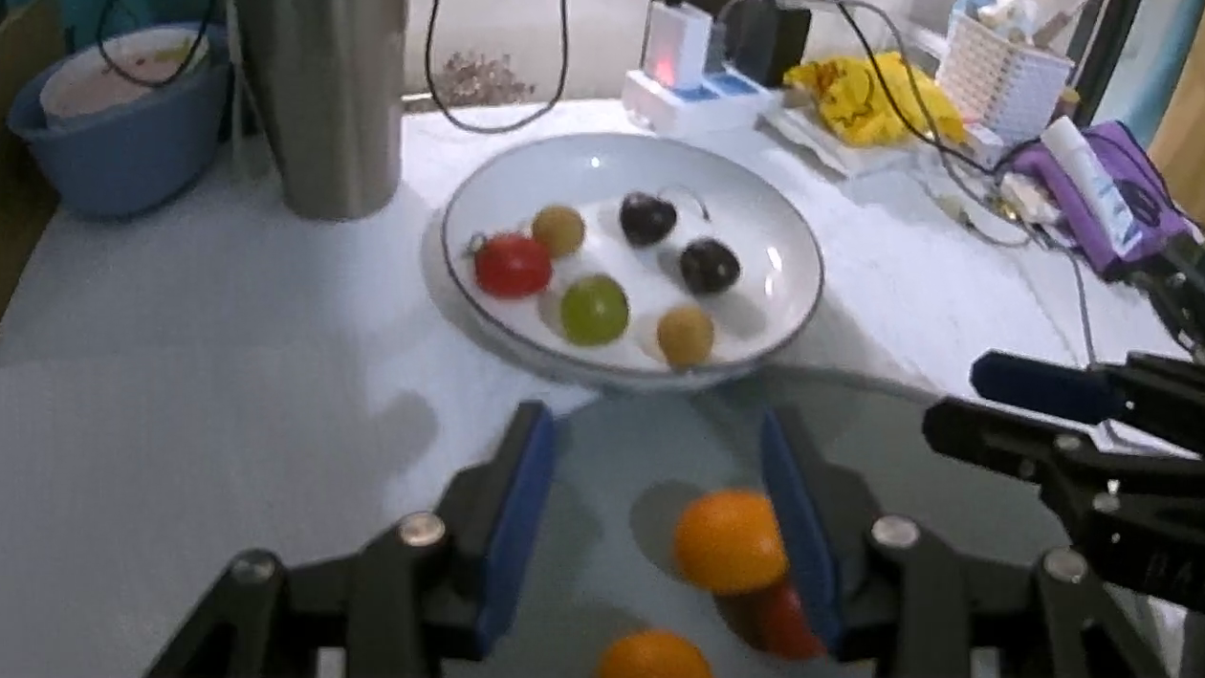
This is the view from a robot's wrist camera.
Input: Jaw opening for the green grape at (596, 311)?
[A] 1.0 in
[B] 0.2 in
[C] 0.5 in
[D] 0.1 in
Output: A
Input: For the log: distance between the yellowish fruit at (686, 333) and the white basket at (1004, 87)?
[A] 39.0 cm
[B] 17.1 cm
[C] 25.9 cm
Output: A
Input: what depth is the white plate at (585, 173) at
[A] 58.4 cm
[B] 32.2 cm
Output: B
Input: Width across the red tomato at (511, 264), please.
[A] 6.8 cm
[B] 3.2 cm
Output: B
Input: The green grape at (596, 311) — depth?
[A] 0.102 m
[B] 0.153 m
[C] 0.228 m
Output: C
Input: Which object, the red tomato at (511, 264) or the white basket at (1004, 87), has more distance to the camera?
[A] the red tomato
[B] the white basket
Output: B
